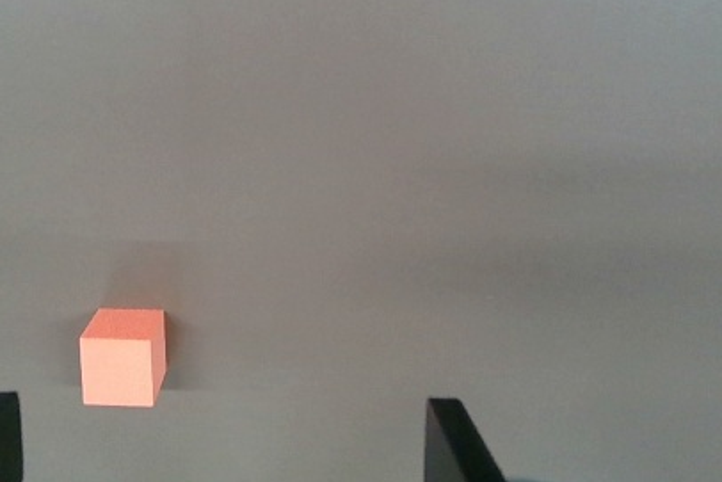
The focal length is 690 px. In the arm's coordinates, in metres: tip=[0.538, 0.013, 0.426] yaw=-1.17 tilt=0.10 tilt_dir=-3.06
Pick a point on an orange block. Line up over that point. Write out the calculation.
Orange block: pixel (121, 342)
Spot straight below the gripper: (273, 121)
Gap right in the image ≈ -0.127 m
Gap up in the image ≈ -0.173 m
Image right, in the arm's axes = (cos(yaw), sin(yaw)) = (cos(-1.17), sin(-1.17)) = (0.390, -0.921)
Image up, in the arm's axes = (-sin(yaw), cos(yaw)) = (0.921, 0.390)
Move = gap right * image right + gap up * image up = -0.127 * (0.390, -0.921) + (-0.173) * (0.921, 0.390) = (-0.209, 0.049) m
New position = tip + move = (0.538, 0.013) + (-0.209, 0.049) = (0.329, 0.062) m
Length of the move = sqrt((-0.209)^2 + 0.049^2) = 0.215 m
Already lined up (within 0.02 m)? 0.215 >= 0.02, so no
